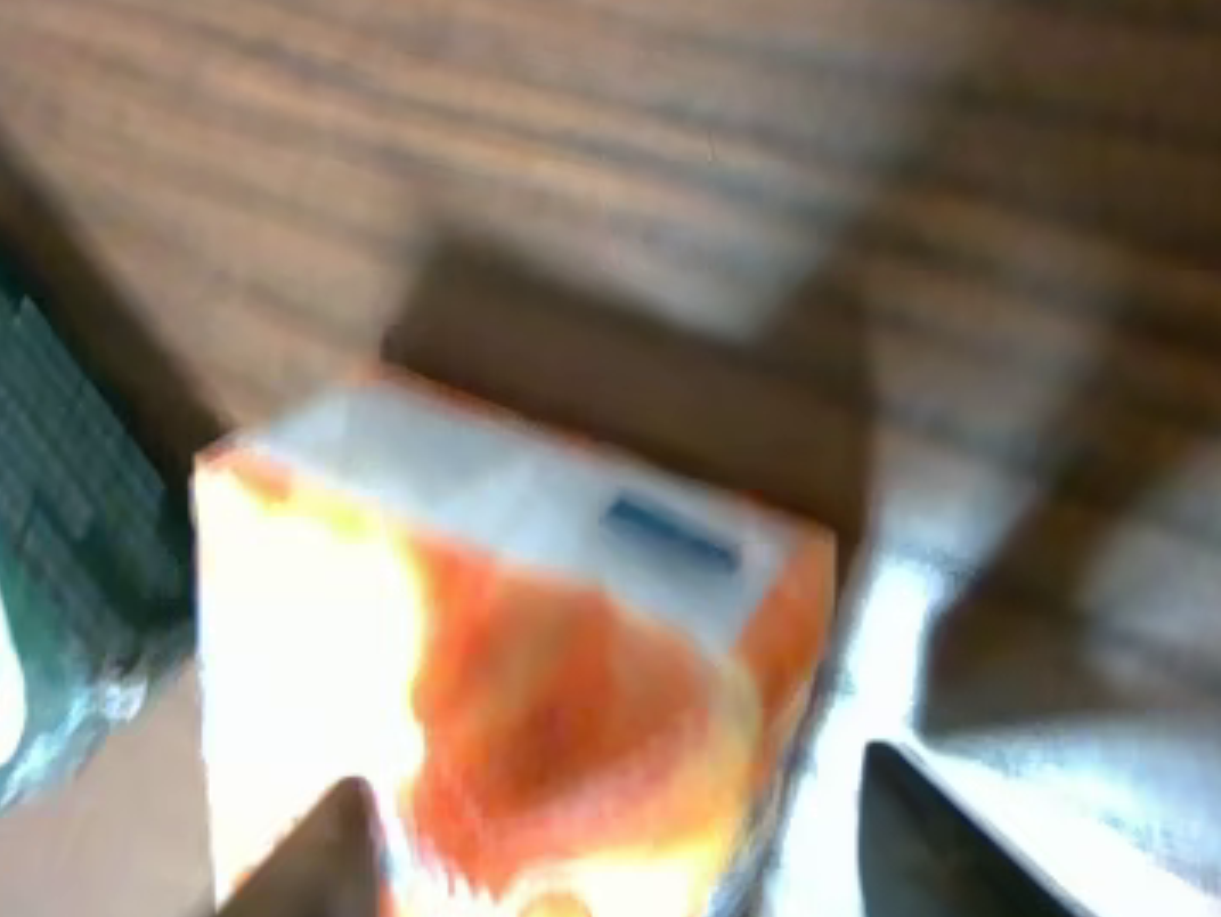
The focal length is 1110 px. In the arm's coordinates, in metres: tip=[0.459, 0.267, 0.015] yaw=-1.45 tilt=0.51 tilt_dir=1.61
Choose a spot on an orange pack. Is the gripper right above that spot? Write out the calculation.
Orange pack: at (511, 621)
Where the gripper would land: (586, 850)
Gap right in the image ≈ -0.004 m
Gap up in the image ≈ 0.023 m
Image right, in the arm's axes = (cos(yaw), sin(yaw)) = (cos(-1.45), sin(-1.45)) = (0.121, -0.993)
Image up, in the arm's axes = (-sin(yaw), cos(yaw)) = (0.993, 0.121)
Move = gap right × image right + gap up × image up = -0.004 × (0.121, -0.993) + 0.023 × (0.993, 0.121) = (0.022, 0.007) m
Goal = tip + move = (0.459, 0.267) + (0.022, 0.007) = (0.481, 0.274) m
Length of the move = √(0.022² + 0.007²) = 0.023 m
Lined up (within 0.02 m)? 0.023 ≥ 0.02, so no
